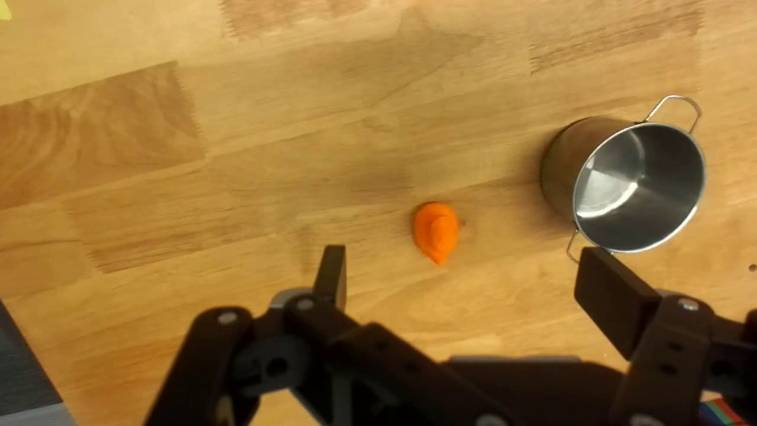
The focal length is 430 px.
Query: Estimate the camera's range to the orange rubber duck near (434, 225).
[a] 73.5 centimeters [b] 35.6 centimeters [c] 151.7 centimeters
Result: b
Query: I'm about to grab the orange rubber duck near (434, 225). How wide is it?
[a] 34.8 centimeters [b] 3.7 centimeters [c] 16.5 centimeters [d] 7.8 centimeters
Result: b
